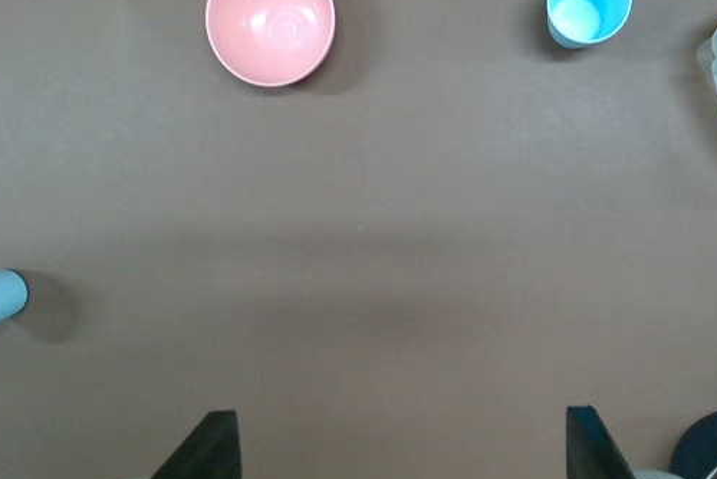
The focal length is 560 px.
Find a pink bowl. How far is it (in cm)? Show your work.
Position in the image: (270, 15)
Endpoints: (206, 17), (334, 17)
Apparent size = 334 - 206 = 128 px
Physical size ~ 13.0 cm
Depth = focal length * physical size / apparent size = 560 * 13.0 / 128 = 56.9 cm
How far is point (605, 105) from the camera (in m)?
0.590
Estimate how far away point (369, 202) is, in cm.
62.0
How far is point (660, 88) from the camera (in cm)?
58.3
